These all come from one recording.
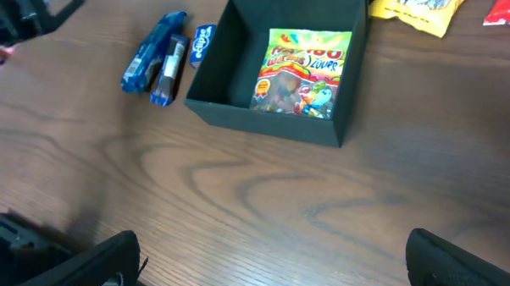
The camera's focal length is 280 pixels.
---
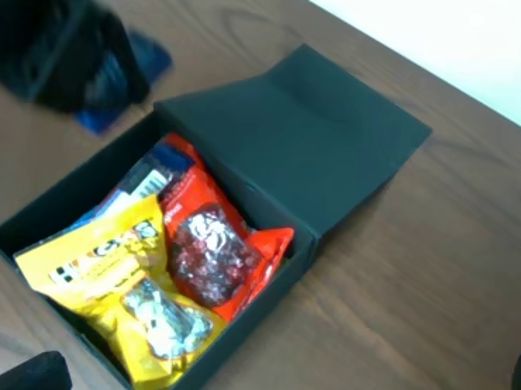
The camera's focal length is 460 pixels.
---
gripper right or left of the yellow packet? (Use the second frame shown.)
Right.
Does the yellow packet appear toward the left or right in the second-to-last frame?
Right.
